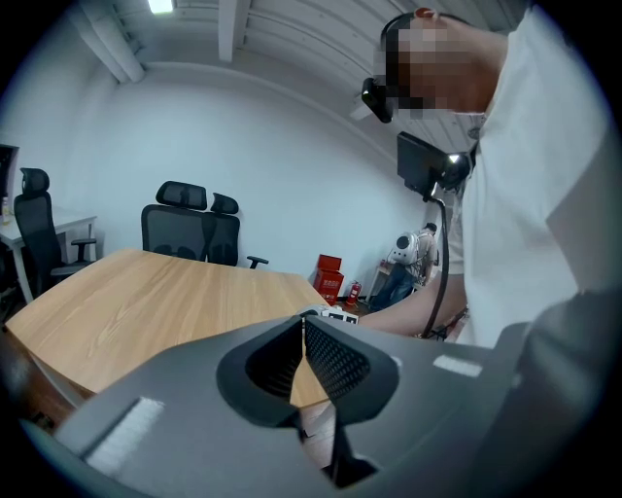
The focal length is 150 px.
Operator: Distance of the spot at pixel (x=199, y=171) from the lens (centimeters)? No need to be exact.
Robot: approximately 93 centimeters
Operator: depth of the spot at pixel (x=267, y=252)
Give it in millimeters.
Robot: approximately 1364 millimeters
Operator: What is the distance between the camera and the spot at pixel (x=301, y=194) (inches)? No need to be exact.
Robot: approximately 52 inches
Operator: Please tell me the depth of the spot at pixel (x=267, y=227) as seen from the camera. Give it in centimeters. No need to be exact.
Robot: approximately 130 centimeters
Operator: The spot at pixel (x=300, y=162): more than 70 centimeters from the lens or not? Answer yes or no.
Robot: yes
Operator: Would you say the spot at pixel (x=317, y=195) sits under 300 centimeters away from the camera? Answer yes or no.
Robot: yes
